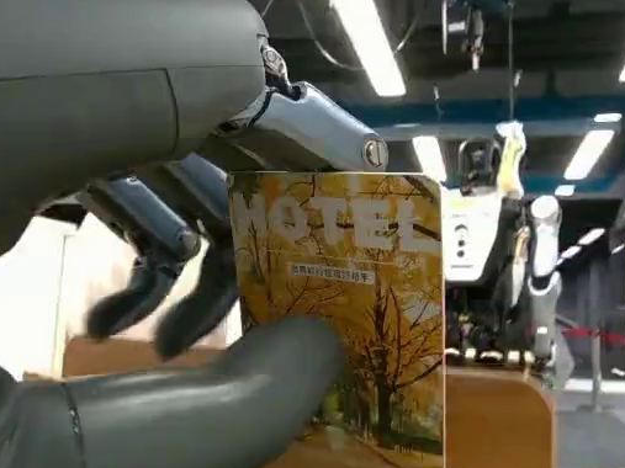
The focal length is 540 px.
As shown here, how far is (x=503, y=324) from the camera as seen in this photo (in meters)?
2.048

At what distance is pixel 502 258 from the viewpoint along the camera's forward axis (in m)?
2.026

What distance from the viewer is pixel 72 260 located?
716mm

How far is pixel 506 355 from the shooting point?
2.067m

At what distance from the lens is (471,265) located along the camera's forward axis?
2.036 meters

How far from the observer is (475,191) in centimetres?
216.9

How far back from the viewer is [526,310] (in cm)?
196.0

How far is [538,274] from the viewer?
1.898 metres
